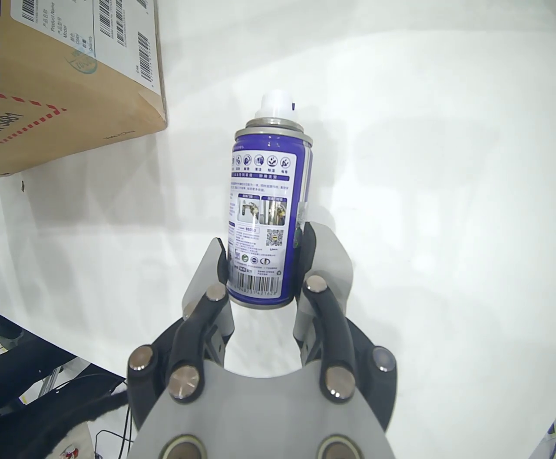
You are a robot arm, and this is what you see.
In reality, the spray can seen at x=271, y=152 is 3.8 centimetres wide.
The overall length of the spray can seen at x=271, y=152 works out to 10.8 centimetres.
